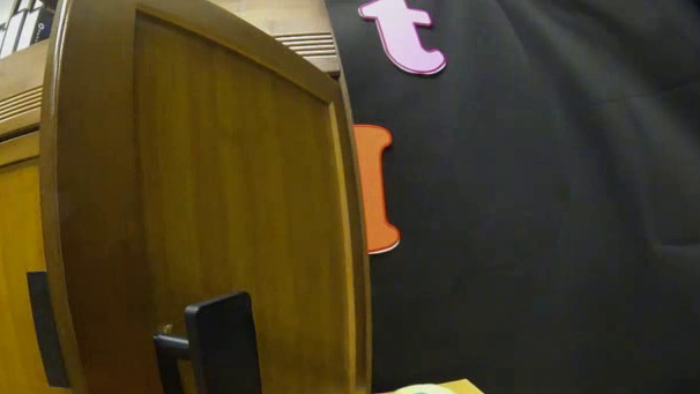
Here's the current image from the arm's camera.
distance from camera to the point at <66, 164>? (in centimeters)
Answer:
9.4 cm.
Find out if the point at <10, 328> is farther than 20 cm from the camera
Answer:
Yes.
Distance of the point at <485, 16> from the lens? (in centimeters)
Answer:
90.6 cm.
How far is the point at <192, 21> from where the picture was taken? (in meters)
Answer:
0.170 m.
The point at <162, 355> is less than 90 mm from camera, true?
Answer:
No.
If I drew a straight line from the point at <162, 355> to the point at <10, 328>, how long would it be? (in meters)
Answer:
0.361 m.
